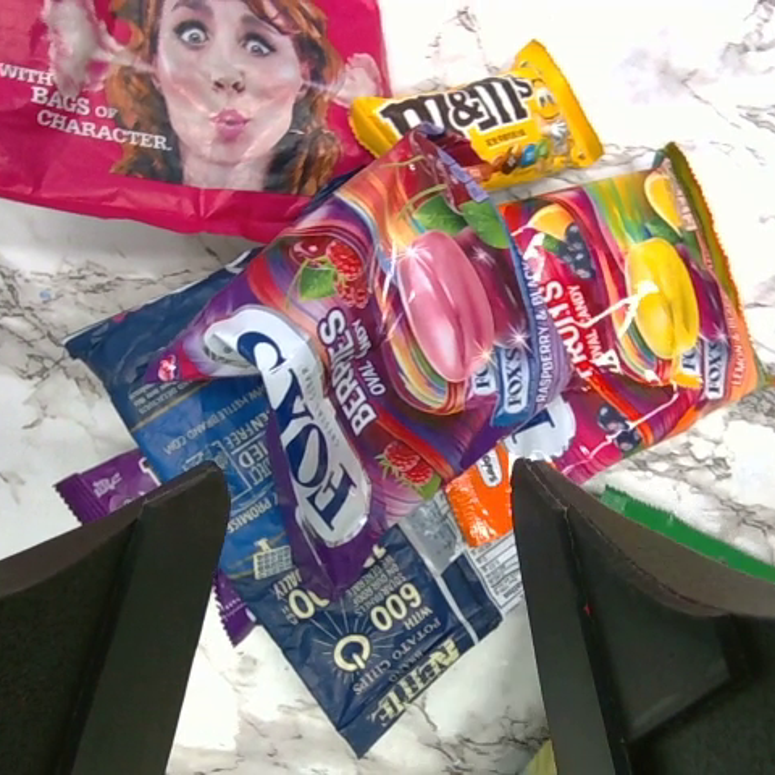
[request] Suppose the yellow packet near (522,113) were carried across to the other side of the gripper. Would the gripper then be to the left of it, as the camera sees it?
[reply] no
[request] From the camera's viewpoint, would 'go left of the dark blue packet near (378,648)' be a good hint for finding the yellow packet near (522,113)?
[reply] no
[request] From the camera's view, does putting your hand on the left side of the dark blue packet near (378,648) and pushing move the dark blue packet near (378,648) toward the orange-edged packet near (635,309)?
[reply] yes
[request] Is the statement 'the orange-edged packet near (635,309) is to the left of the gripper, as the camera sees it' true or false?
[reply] false
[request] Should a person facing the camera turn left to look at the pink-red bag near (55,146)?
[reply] no
